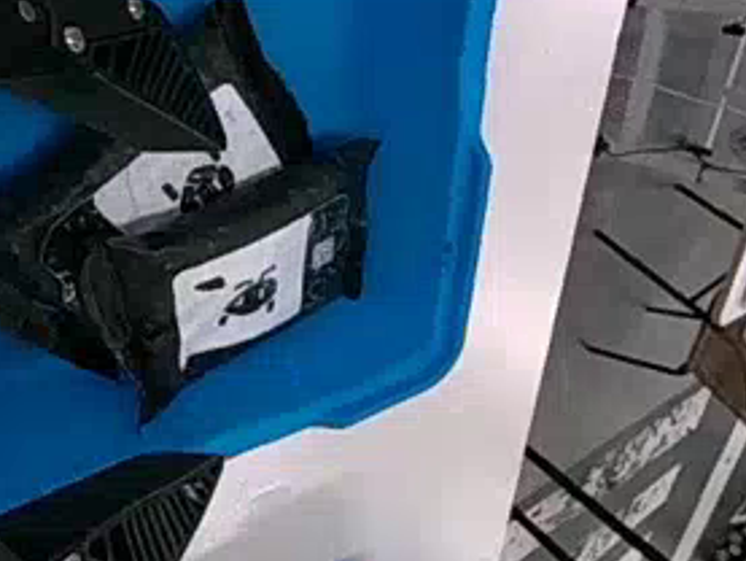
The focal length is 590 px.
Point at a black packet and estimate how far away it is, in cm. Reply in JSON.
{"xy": [197, 284], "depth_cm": 21.5}
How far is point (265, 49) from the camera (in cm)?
24.1
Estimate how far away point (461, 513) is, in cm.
55.9
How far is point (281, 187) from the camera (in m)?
0.243
